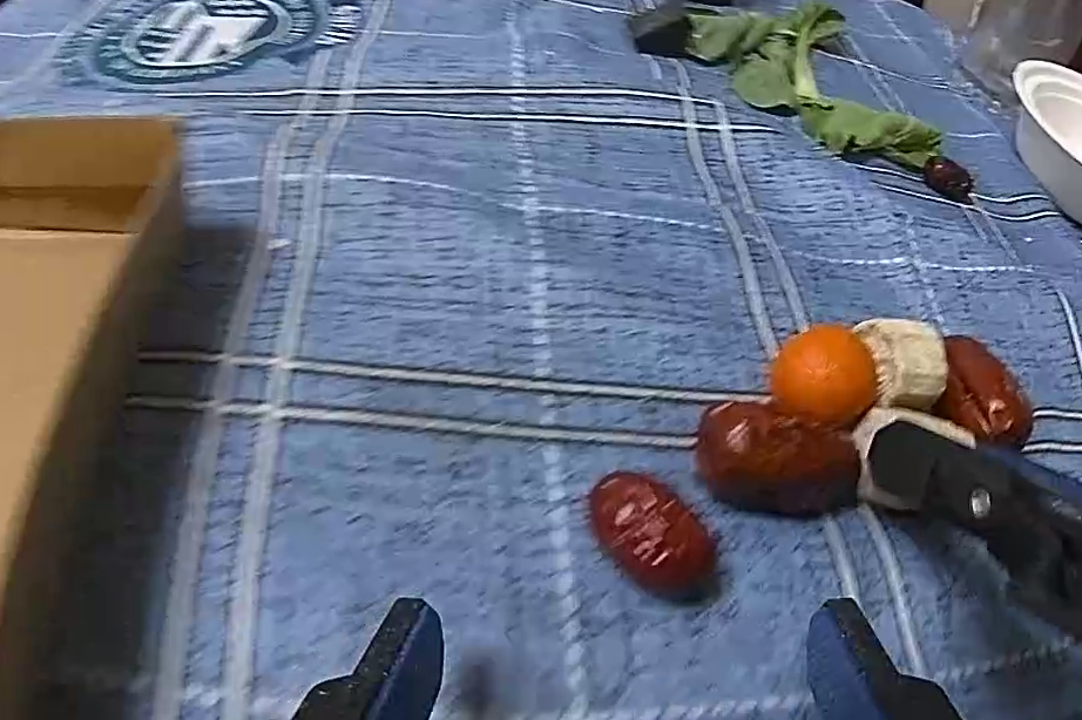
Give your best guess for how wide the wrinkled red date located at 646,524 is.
Around 0.020 m.
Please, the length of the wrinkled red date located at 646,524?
Around 0.032 m.
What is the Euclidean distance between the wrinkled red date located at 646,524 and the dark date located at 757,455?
Around 0.034 m.
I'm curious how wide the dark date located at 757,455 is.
Around 0.025 m.
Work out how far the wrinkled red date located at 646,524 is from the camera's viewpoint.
Around 0.152 m.
